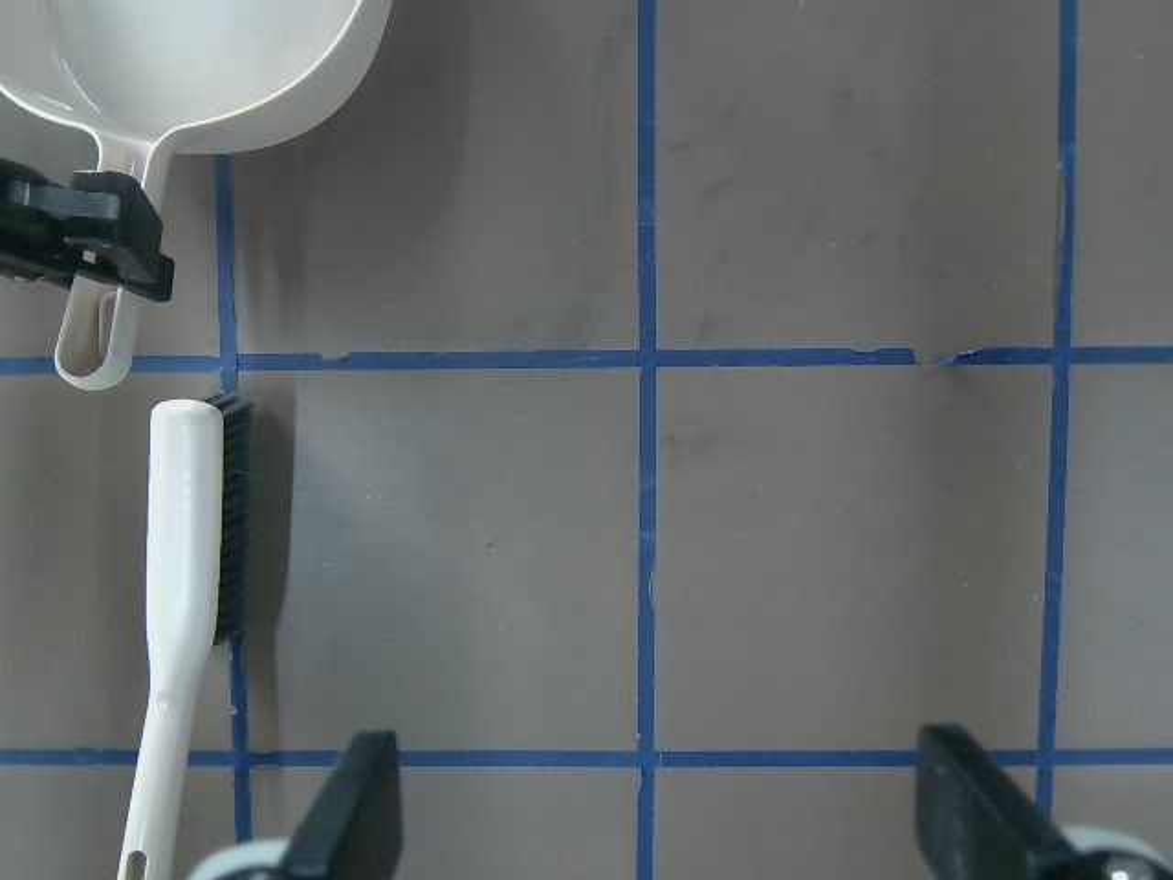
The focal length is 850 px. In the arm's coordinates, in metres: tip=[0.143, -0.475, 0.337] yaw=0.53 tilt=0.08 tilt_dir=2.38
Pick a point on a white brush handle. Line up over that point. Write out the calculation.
White brush handle: pixel (186, 426)
Spot straight below the gripper: (627, 532)
Offset right in the image ≈ -0.228 m
Offset up in the image ≈ 0.065 m
Image right, in the arm's axes = (cos(yaw), sin(yaw)) = (cos(0.53), sin(0.53)) = (0.863, 0.506)
Image up, in the arm's axes = (-sin(yaw), cos(yaw)) = (-0.506, 0.863)
Move = offset right · image right + offset up · image up = -0.228 · (0.863, 0.506) + 0.065 · (-0.506, 0.863) = (-0.230, -0.059) m
New position = tip + move = (0.143, -0.475) + (-0.230, -0.059) = (-0.087, -0.534) m
Distance to move = √((-0.230)² + (-0.059)²) = 0.237 m
Lined up before the move (within 0.02 m)? 0.237 ≥ 0.02, so no
